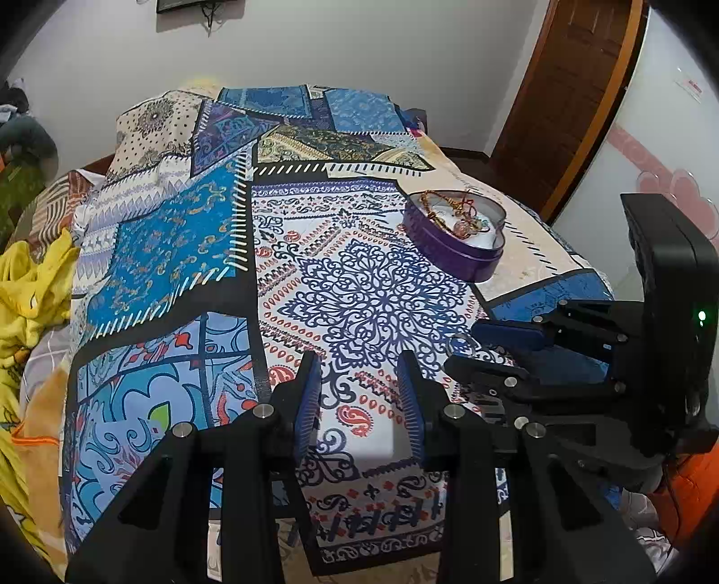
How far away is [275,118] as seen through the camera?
556 millimetres

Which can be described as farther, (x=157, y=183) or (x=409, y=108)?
(x=409, y=108)

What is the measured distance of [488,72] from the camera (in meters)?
1.321

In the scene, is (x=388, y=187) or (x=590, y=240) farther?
(x=590, y=240)

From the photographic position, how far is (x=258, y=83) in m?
1.006

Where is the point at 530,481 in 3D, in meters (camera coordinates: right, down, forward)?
(0.044, 0.049, 0.048)

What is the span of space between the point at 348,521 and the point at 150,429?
0.109 m

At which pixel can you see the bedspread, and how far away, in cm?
(179, 251), 18.6 cm

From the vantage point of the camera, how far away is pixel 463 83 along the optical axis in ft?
4.512

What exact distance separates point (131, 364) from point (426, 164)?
0.410 meters

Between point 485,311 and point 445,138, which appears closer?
point 485,311

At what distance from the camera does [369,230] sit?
10.09 inches

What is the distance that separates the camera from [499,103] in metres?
1.584

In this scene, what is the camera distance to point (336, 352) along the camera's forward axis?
150 mm

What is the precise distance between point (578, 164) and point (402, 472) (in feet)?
4.281

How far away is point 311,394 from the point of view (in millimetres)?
102

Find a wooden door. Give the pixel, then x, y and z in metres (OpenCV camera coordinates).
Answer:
[562, 103], at (1.348, -1.238, 1.140)

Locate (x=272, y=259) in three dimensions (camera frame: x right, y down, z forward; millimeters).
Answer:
(-65, -23, 198)

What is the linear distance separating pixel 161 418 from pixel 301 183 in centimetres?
25.5
